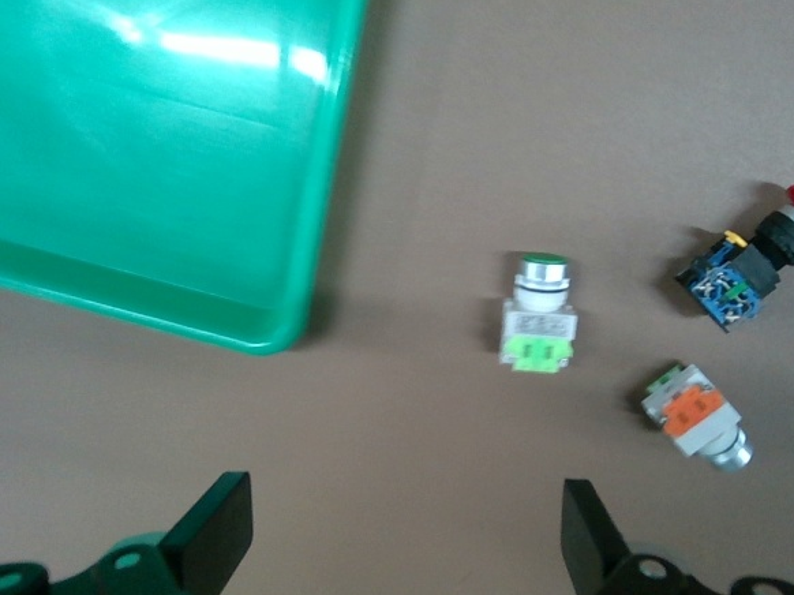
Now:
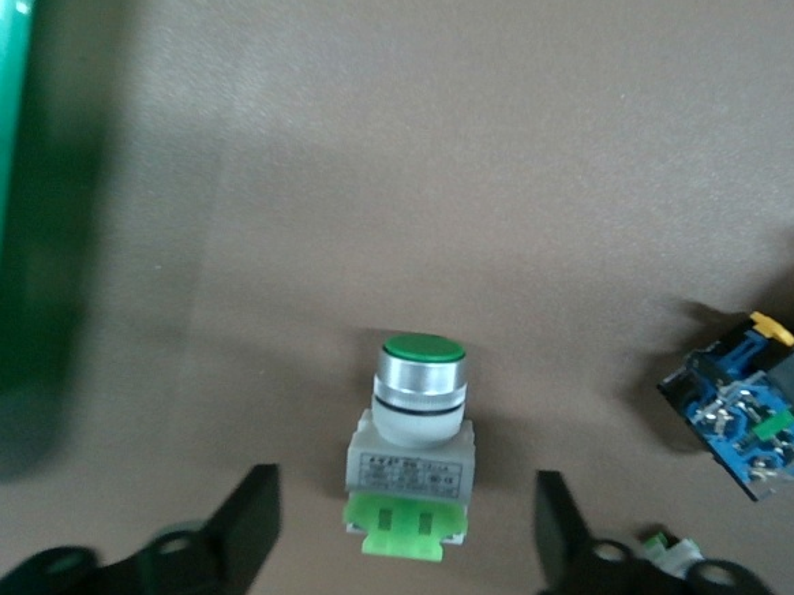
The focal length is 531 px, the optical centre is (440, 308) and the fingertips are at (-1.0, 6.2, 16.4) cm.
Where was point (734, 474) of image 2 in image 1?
[715, 318]
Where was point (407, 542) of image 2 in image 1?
[538, 363]
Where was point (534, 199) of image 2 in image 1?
[602, 173]
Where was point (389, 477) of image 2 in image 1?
[530, 326]
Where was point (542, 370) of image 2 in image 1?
[607, 271]
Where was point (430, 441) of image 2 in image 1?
[550, 307]
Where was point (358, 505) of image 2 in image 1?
[512, 343]
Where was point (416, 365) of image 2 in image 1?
[543, 265]
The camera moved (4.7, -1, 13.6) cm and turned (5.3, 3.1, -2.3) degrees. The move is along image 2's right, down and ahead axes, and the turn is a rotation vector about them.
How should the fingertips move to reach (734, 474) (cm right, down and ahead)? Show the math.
Match in image 1: (715, 318)
Lens distortion: small
Corrected for the turn = (715, 318) rotated by (-5.3, -3.1, 2.3) degrees = (680, 377)
Parallax in y = 377 - 474 = -97 px
Pixels from centre = 377 - 308 = 69 px
Depth = (focal length * move down - pixels from centre * move ahead) / parallax = (531 * (-1) - 69 * 13.6) / (-97) = (-531 - 938.4) / (-97) = -1469.4 / (-97) = 15.1 cm
Right of the camera = (x - centre x) * depth / focal length = (734 - 440) * 15.1 / 531 = 8.4 cm
Down from the camera = (y - centre y) * depth / focal length = (474 - 308) * 15.1 / 531 = 4.7 cm
Offset = (right, down, depth) - fingertips = (8.4, 4.7, 15.1) - (-1.0, 6.2, 16.4) = (9.4, -1.5, -1.3) cm
Would the fingertips close on that exact spot? no
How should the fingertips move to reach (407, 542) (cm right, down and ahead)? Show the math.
Match in image 1: (538, 363)
Lens distortion: small
Corrected for the turn = (538, 363) rotated by (-5.3, -3.1, 2.3) degrees = (506, 416)
Parallax in y = 416 - 542 = -126 px
Pixels from centre = 416 - 308 = 108 px
Depth = (focal length * move down - pixels from centre * move ahead) / parallax = (531 * (-1) - 108 * 13.6) / (-126) = (-531 - 1468.8) / (-126) = -1999.8 / (-126) = 15.9 cm
Right of the camera = (x - centre x) * depth / focal length = (407 - 440) * 15.9 / 531 = -1.0 cm
Down from the camera = (y - centre y) * depth / focal length = (542 - 308) * 15.9 / 531 = 7.0 cm
Offset = (right, down, depth) - fingertips = (-1.0, 7.0, 15.9) - (-1.0, 6.2, 16.4) = (0.0, 0.8, -0.5) cm
Would the fingertips close on that exact spot? yes
